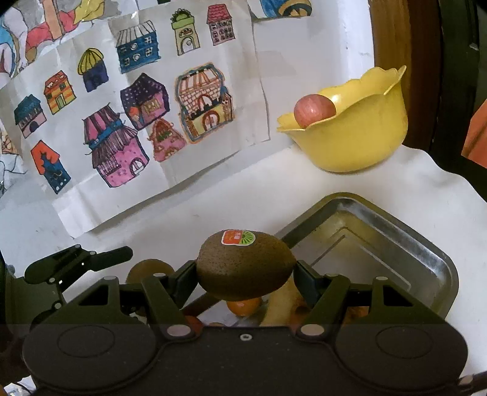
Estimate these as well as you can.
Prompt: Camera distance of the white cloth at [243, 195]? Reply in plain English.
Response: The camera depth at the white cloth at [243, 195] is 33.3 centimetres.

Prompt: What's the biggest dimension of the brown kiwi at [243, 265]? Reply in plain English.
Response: The real-world length of the brown kiwi at [243, 265] comes to approximately 5.1 centimetres.

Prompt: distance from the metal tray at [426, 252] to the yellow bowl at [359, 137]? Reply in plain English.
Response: The distance from the metal tray at [426, 252] to the yellow bowl at [359, 137] is 15.1 centimetres.

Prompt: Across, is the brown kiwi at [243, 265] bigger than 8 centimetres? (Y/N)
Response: N

